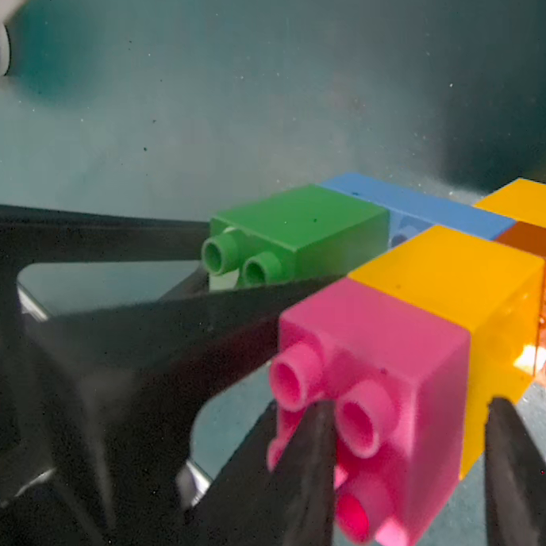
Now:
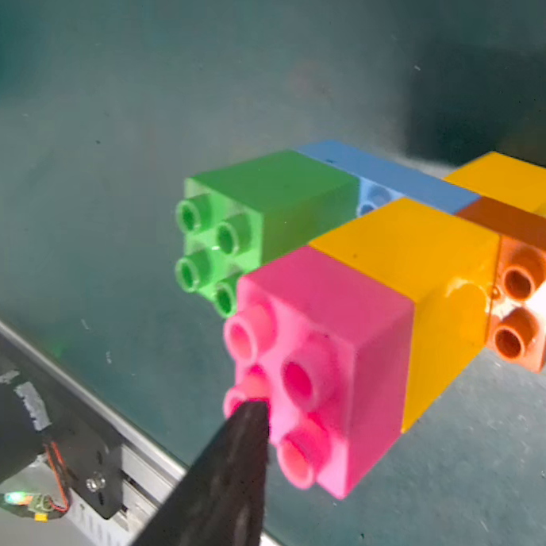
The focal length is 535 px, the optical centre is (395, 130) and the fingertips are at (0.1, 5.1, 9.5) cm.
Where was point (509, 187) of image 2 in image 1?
[545, 211]
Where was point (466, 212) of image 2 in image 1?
[505, 237]
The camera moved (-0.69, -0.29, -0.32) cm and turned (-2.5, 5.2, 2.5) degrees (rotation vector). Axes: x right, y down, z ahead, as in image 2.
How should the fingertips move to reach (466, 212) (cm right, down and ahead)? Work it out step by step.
Same point in image 1: (505, 237)
Lens distortion: small
With the camera's turn undone = (505, 237) rotated by (2.5, -5.2, -2.5) degrees = (458, 208)
Parallax in x = 458 - 466 = -8 px, too small to triangulate
Estimated depth: about 14.9 cm
Right of the camera: about 2.0 cm
Down from the camera: about 2.1 cm
Offset = (right, down, depth) - fingertips = (2.0, 2.1, 14.9) - (0.1, 5.1, 9.5) = (1.9, -3.0, 5.4) cm
Between the fingers? no
